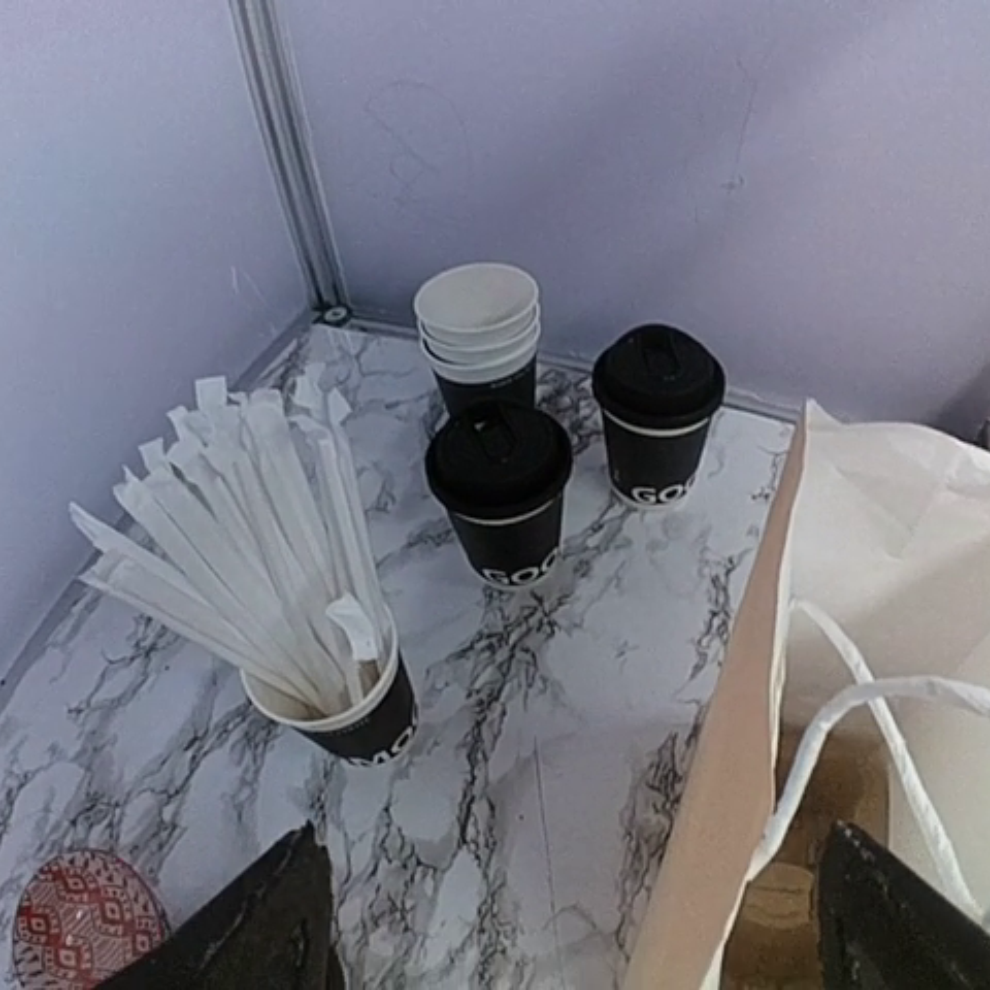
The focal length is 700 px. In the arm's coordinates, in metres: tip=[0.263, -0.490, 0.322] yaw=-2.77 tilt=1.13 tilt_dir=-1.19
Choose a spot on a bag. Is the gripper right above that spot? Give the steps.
Bag: pixel (945, 582)
Spot straight below the gripper: (586, 967)
Offset right in the picture ≈ 0.142 m
Offset up in the picture ≈ 0.114 m
Picture right, in the arm's axes = (cos(yaw), sin(yaw)) = (cos(-2.77), sin(-2.77)) = (-0.932, -0.363)
Picture up, in the arm's axes = (-sin(yaw), cos(yaw)) = (0.363, -0.932)
Move = offset right · picture right + offset up · picture up = 0.142 · (-0.932, -0.363) + 0.114 · (0.363, -0.932) = (-0.091, -0.158) m
Goal = tip + move = (0.263, -0.490) + (-0.091, -0.158) = (0.172, -0.648) m
Distance to move = √((-0.091)² + (-0.158)²) = 0.182 m
Lined up (within 0.02 m)? 0.182 ≥ 0.02, so no
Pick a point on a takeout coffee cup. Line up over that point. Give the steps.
Takeout coffee cup: pixel (500, 458)
Spot straight below the gripper: (586, 967)
Offset right in the picture ≈ -0.044 m
Offset up in the picture ≈ 0.263 m
Picture right, in the arm's axes = (cos(yaw), sin(yaw)) = (cos(-2.77), sin(-2.77)) = (-0.932, -0.363)
Picture up, in the arm's axes = (-sin(yaw), cos(yaw)) = (0.363, -0.932)
Move = offset right · picture right + offset up · picture up = -0.044 · (-0.932, -0.363) + 0.263 · (0.363, -0.932) = (0.136, -0.229) m
Goal = tip + move = (0.263, -0.490) + (0.136, -0.229) = (0.399, -0.719) m
Distance to move = √(0.136² + (-0.229)²) = 0.266 m
Lined up to begin with (within 0.02 m)? 0.266 ≥ 0.02, so no
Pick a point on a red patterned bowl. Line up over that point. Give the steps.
Red patterned bowl: pixel (87, 912)
Spot straight below the gripper: (586, 967)
Offset right in the picture ≈ -0.316 m
Offset up in the picture ≈ -0.008 m (as if seen from straight overhead; perspective puts the point's pixel above the landing spot)
Picture right, in the arm's axes = (cos(yaw), sin(yaw)) = (cos(-2.77), sin(-2.77)) = (-0.932, -0.363)
Picture up, in the arm's axes = (-sin(yaw), cos(yaw)) = (0.363, -0.932)
Move = offset right · picture right + offset up · picture up = -0.316 · (-0.932, -0.363) + (-0.008) · (0.363, -0.932) = (0.292, 0.122) m
Goal = tip + move = (0.263, -0.490) + (0.292, 0.122) = (0.555, -0.368) m
Distance to move = √(0.292² + 0.122²) = 0.316 m
Lined up to begin with (within 0.02 m)? 0.316 ≥ 0.02, so no
